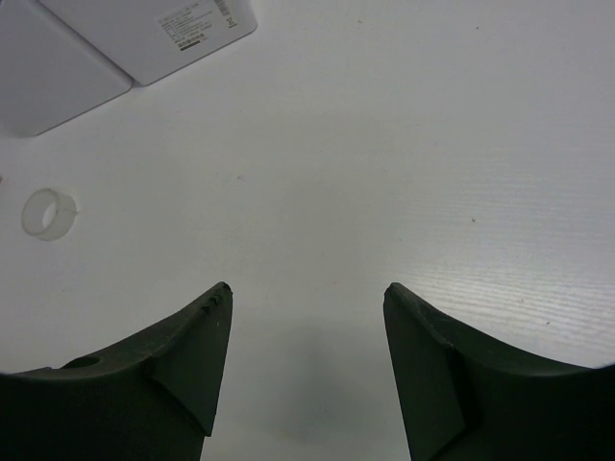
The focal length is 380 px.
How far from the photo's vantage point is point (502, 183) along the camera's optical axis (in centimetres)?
28.1

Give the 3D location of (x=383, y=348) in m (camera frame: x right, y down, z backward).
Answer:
(0.052, 0.084, -0.276)

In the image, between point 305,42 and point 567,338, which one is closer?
point 567,338

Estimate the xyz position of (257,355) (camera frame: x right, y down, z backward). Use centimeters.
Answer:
(-4.4, 9.7, -30.0)

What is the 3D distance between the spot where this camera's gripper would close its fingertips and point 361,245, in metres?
0.156

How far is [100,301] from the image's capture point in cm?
35.2

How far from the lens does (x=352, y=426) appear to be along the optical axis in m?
0.268

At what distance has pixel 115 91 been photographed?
0.401 m

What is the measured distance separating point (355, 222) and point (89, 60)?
0.979 ft

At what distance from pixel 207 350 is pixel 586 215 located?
27.1 centimetres

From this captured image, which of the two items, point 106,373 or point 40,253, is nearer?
point 106,373

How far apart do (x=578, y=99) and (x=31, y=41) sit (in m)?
0.451

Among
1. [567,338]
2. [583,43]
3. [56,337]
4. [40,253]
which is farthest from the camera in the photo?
[40,253]

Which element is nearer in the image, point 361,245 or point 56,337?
point 361,245

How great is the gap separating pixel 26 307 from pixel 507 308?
43.7 centimetres

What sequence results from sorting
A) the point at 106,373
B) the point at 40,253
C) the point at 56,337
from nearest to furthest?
1. the point at 106,373
2. the point at 56,337
3. the point at 40,253

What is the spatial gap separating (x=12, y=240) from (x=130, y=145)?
167 millimetres

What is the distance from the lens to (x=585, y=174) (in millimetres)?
267

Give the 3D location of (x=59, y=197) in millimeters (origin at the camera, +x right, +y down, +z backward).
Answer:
(-255, -36, -376)

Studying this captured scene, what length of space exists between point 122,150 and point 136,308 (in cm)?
16.7

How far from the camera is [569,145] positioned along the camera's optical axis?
27.4 cm

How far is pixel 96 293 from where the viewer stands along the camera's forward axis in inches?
14.00

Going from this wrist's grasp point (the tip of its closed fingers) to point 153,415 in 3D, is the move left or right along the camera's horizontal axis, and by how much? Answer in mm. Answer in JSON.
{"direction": "left", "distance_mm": 30}

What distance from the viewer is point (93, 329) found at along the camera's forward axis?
0.346 metres

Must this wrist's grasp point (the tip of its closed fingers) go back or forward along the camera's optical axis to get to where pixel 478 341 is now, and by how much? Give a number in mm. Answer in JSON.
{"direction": "back", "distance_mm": 62}

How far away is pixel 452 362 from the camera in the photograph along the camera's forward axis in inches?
3.09

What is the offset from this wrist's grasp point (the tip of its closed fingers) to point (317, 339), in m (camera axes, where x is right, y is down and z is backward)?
(0.006, 0.058, -0.141)
